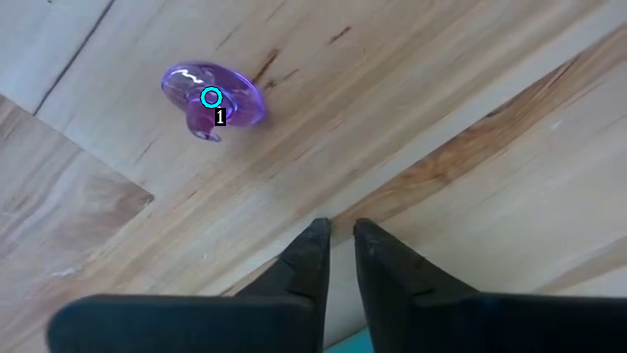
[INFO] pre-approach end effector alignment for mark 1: left by 34 millimetres, then up by 48 millimetres
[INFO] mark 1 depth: 72 millimetres
